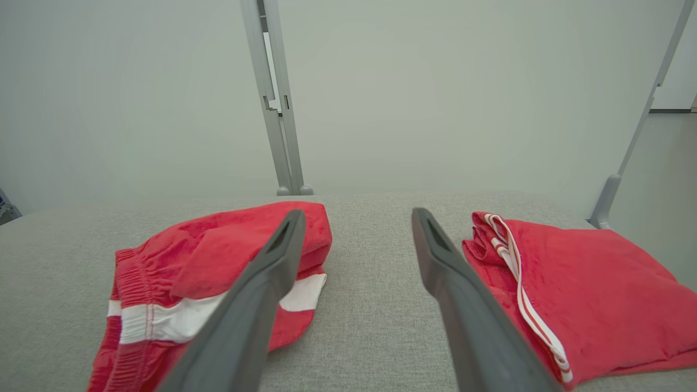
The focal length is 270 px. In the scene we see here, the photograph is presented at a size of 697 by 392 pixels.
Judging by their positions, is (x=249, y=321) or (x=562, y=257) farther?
(x=562, y=257)

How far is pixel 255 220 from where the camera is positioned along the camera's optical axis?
244 mm

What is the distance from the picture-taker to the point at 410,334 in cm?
23.6

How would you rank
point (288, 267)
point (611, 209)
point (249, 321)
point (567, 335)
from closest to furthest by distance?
1. point (249, 321)
2. point (288, 267)
3. point (567, 335)
4. point (611, 209)

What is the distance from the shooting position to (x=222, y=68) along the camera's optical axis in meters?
0.669

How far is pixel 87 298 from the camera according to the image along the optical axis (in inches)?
11.32

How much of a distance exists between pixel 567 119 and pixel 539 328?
736mm

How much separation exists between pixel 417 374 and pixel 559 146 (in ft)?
2.675

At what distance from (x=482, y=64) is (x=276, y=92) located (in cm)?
51.8

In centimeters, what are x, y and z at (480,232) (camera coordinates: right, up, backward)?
(15.5, -4.2, -30.7)

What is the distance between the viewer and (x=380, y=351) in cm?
22.3

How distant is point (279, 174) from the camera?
2.636 feet

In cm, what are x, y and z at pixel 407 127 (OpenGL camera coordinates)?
(16.7, 18.5, -72.4)

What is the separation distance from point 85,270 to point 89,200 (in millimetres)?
753

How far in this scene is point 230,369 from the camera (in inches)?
2.19

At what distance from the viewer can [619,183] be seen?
775 millimetres

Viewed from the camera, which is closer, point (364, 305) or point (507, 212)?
point (364, 305)

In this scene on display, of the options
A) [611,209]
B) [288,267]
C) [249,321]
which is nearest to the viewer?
[249,321]

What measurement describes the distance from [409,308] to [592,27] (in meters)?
0.811

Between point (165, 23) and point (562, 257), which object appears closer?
point (562, 257)

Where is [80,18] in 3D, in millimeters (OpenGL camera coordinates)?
(-644, 434, -618)

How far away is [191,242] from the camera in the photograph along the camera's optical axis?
0.205 meters

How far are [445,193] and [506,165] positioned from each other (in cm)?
42.2
